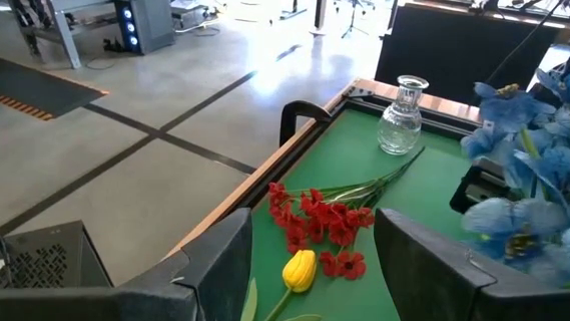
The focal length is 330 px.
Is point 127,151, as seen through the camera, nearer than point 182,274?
No

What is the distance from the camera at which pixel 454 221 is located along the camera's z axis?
0.48 m

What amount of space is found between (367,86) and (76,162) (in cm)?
179.7

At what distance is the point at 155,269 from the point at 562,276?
0.25m

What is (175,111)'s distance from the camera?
2406 millimetres

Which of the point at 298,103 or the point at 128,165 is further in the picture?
the point at 128,165

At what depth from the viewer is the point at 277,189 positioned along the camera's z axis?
0.47 meters

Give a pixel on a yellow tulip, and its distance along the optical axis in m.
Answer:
(300,270), 0.368 m

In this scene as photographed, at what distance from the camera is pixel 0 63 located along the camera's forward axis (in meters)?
3.00

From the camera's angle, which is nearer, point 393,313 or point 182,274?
point 182,274

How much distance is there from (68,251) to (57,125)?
1.89 m

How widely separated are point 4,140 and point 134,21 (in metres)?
1.67

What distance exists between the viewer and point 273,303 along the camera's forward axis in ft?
1.19

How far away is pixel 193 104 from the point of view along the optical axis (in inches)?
98.56

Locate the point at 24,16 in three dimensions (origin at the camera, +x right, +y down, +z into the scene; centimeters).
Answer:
(-250.5, -138.1, 310.3)

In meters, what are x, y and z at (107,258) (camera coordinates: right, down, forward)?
(-0.762, 0.419, 1.369)

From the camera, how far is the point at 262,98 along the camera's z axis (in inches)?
103.43

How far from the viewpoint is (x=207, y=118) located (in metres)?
2.34
